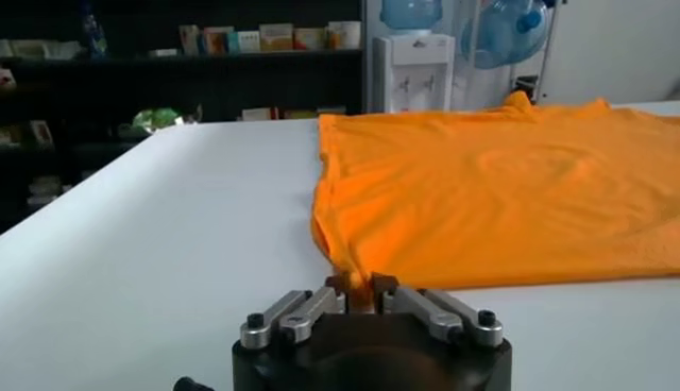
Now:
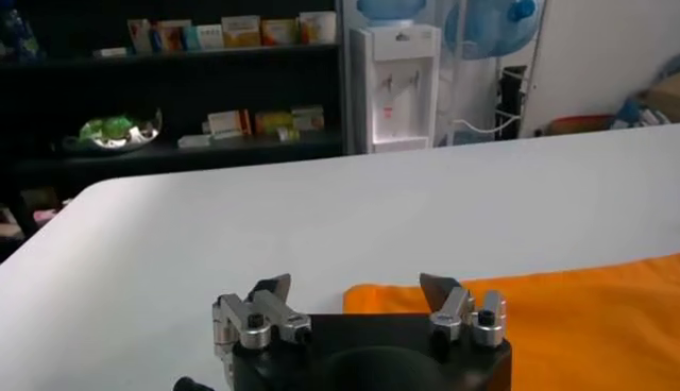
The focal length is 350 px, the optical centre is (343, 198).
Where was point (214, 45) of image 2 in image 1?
[252, 48]
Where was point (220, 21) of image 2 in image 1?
[258, 28]
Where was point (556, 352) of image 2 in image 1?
[468, 196]
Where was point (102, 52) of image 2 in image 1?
[157, 52]
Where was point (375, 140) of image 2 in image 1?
hidden
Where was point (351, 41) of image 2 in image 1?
[373, 49]
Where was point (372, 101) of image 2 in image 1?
[390, 101]
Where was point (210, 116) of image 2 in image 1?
[245, 111]
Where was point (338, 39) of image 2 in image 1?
[361, 45]
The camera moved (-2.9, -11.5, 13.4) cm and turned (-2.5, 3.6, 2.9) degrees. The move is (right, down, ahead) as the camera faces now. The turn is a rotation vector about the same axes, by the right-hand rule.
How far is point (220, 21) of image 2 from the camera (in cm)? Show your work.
Match in image 1: (258, 28)
Lens distortion: small
Corrected for the turn = (258, 28) rotated by (2.5, -3.6, -2.9) degrees = (223, 11)
Disparity in y = 11 - 21 = -10 px
Pixels from centre = 11 - 198 = -187 px
Depth = (focal length * move down - pixels from centre * move ahead) / disparity = (350 * (-11.5) - (-187) * 13.4) / (-10) = (-4025 - (-2505.8)) / (-10) = -1519.2 / (-10) = 151.9 cm
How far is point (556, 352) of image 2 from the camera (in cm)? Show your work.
Match in image 1: (468, 196)
Lens distortion: small
Corrected for the turn = (468, 196) rotated by (2.5, -3.6, -2.9) degrees = (443, 175)
Disparity in y = 175 - 352 = -177 px
Pixels from centre = 175 - 198 = -23 px
Depth = (focal length * move down - pixels from centre * move ahead) / disparity = (350 * (-11.5) - (-23) * 13.4) / (-177) = (-4025 - (-308.2)) / (-177) = -3716.8 / (-177) = 21.0 cm
